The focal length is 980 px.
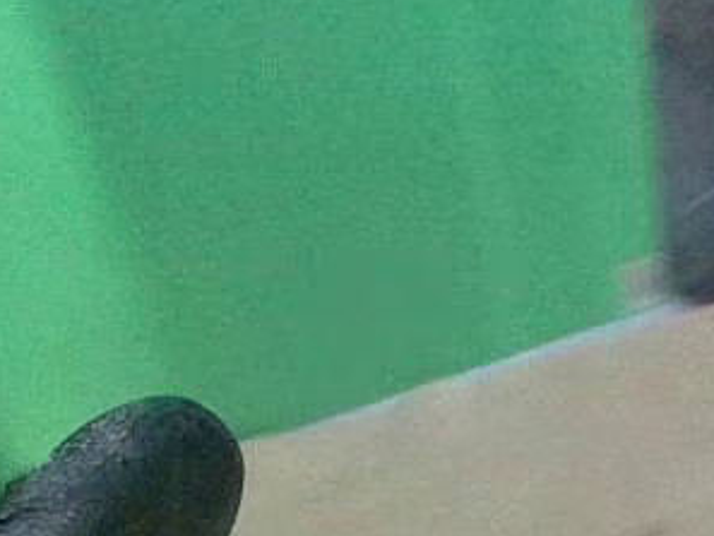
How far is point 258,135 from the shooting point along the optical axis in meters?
0.439

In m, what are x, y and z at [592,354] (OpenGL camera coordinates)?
(0.115, -0.042, -0.468)

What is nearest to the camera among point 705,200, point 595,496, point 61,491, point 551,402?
point 61,491

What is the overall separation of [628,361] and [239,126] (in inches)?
8.15

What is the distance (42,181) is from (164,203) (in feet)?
0.164

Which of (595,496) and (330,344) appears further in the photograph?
(330,344)

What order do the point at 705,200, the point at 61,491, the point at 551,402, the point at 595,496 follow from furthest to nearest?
the point at 705,200 → the point at 551,402 → the point at 595,496 → the point at 61,491

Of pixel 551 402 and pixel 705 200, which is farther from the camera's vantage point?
pixel 705 200

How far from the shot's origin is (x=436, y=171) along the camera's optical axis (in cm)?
45.8

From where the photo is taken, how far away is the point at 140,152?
433 mm

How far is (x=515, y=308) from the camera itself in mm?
491

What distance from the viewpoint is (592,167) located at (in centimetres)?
47.2

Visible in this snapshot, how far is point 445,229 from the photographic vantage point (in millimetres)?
469

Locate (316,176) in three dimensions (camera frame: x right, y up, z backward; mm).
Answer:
(-17, 40, -449)

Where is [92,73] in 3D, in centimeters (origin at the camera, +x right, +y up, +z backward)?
(-10.6, 7.8, -42.0)

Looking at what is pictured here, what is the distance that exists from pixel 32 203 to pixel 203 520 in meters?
0.363

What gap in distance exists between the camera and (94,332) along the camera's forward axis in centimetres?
45.5

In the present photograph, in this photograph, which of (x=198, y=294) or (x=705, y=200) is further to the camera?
(x=705, y=200)

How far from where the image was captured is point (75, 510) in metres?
0.073

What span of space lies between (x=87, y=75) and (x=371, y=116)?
11.8 centimetres

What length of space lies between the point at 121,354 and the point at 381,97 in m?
0.166

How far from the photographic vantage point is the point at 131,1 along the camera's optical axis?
1.358 feet

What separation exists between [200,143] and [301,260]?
0.069m
